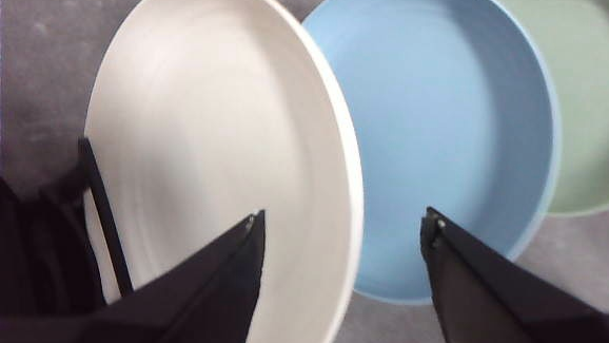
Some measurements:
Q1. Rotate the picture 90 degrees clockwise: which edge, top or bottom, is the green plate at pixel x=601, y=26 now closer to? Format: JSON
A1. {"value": "bottom"}

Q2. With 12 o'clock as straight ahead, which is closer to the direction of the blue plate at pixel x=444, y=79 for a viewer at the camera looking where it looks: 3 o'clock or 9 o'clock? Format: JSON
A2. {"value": "3 o'clock"}

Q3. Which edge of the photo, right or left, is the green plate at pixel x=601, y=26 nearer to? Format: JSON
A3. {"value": "right"}

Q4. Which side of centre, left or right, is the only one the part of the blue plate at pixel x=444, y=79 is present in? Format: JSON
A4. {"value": "right"}

